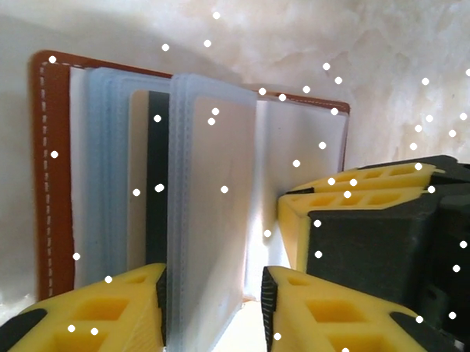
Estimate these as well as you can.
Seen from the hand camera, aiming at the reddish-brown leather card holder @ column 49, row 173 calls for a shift up.
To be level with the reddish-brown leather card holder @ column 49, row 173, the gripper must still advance 19 mm.
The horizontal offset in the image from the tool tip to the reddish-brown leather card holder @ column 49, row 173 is 55 mm left.
